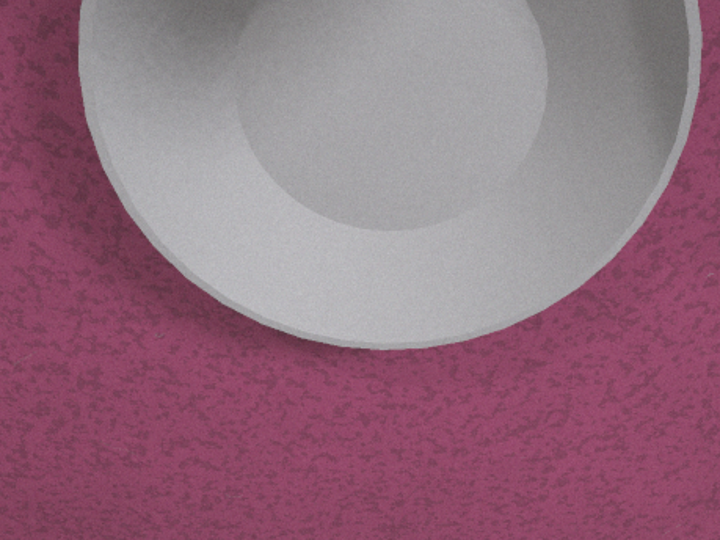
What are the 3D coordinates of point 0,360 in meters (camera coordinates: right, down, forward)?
(-0.138, 0.035, 0.268)

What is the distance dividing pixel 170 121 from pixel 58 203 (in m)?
0.06

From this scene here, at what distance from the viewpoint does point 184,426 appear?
290 millimetres

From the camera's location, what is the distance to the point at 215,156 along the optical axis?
0.669 feet

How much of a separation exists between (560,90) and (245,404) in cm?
17.4

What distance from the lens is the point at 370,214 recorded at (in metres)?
0.22

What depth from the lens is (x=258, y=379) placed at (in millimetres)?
272

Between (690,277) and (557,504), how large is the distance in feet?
0.46

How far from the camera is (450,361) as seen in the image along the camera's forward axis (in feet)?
0.87

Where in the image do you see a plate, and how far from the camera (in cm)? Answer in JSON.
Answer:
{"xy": [389, 104], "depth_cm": 19.8}

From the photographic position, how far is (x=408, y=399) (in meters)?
0.28

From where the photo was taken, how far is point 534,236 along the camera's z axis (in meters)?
0.21

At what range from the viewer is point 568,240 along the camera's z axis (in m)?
0.21

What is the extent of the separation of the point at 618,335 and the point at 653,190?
8.2 centimetres

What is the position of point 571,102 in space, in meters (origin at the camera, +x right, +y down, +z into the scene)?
(0.061, -0.048, 0.192)
